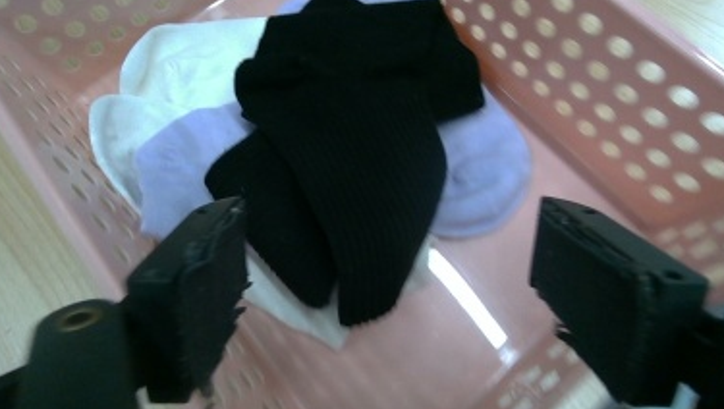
(1) Estimate how far the black socks located at column 350, row 141 lies from the white sock located at column 176, row 74 in the physical scene. Give it in millimeters.
Solution: As the crow flies, the white sock located at column 176, row 74 to the black socks located at column 350, row 141 is 123 millimeters.
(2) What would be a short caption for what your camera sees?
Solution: Socks in a pink basket
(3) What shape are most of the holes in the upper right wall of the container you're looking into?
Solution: Round or oval
(4) Say whether point column 423, row 83 sits closer to the lens than the white sock located at column 176, row 74 does. (Y/N)
Solution: Y
(5) Check if the black socks located at column 350, row 141 is closer to camera than the lilac sock located at column 491, row 161. (Y/N)
Solution: Y
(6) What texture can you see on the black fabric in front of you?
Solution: It has fine ribbed lines running along it.
